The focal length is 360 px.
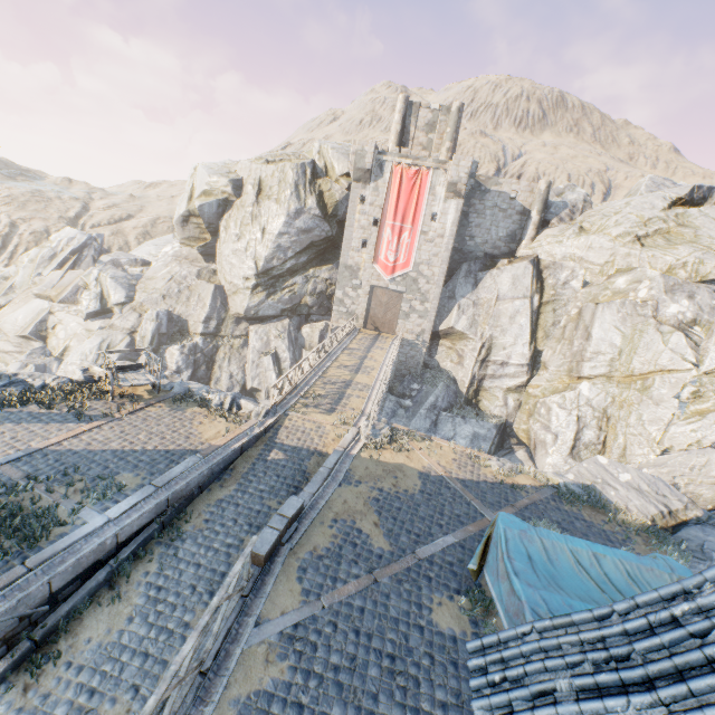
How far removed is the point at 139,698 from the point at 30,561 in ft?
11.5

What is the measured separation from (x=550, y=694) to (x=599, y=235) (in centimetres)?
3055

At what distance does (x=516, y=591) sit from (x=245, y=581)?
5.53 m

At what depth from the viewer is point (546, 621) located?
3654 mm

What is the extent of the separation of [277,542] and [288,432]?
5.83m

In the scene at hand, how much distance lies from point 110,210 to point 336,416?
61530mm

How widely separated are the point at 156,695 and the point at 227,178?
3798 cm

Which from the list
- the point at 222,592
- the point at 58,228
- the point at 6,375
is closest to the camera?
the point at 222,592

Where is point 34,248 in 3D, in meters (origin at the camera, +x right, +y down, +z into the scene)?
(-35.85, -12.07, 39.62)

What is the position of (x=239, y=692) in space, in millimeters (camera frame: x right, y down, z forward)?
(-1997, 5670, 6059)

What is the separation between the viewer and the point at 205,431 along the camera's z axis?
13.1 m

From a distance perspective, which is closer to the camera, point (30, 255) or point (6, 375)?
point (6, 375)

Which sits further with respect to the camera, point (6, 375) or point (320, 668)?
point (6, 375)

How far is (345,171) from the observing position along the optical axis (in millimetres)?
32250

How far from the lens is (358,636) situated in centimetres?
725

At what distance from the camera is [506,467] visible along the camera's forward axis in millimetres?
14125

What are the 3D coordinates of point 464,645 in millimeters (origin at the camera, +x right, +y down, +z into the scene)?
(2222, 5991, 7445)

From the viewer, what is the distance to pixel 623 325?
22.4 meters

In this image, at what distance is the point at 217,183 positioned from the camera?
114 ft

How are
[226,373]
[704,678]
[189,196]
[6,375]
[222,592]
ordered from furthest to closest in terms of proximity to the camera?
1. [189,196]
2. [226,373]
3. [6,375]
4. [222,592]
5. [704,678]

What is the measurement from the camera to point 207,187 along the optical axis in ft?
114

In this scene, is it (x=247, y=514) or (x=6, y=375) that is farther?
(x=6, y=375)

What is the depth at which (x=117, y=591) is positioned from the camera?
27.8ft
